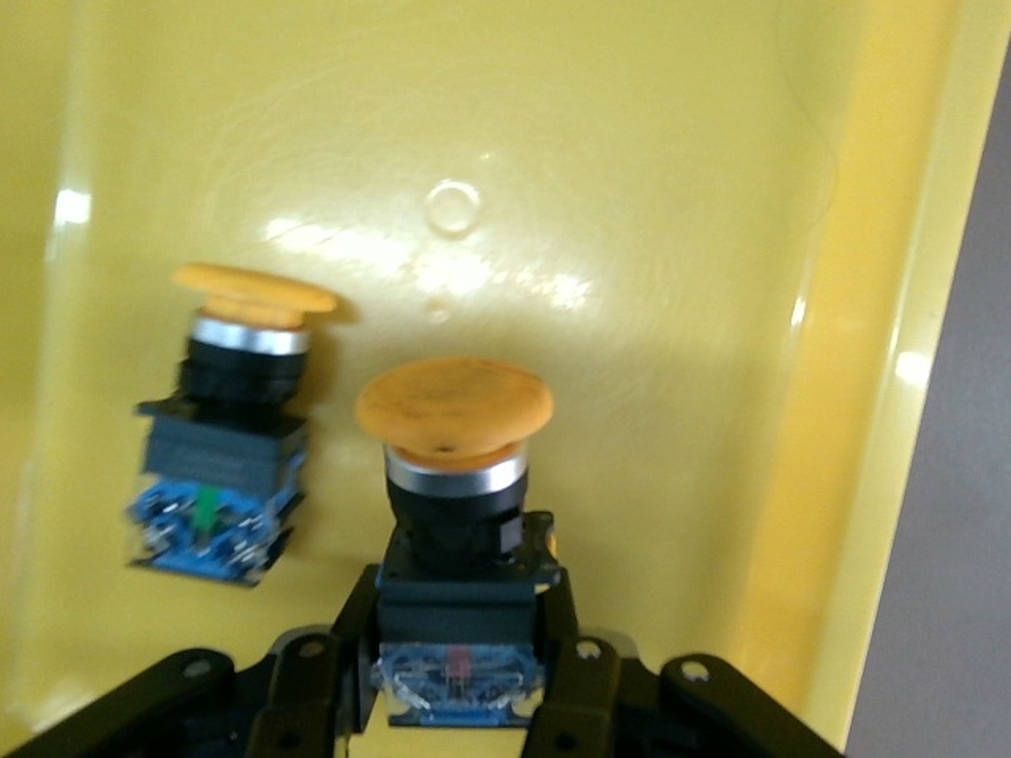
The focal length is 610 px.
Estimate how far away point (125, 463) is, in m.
0.178
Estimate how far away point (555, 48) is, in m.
0.173
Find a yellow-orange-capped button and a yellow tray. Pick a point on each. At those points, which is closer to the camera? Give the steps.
Yellow-orange-capped button: at (255, 299), depth ≈ 15.3 cm
Yellow tray: at (686, 209), depth ≈ 18.0 cm
Comparison: 15.3 < 18.0
Answer: yellow-orange-capped button
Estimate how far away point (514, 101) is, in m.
0.173
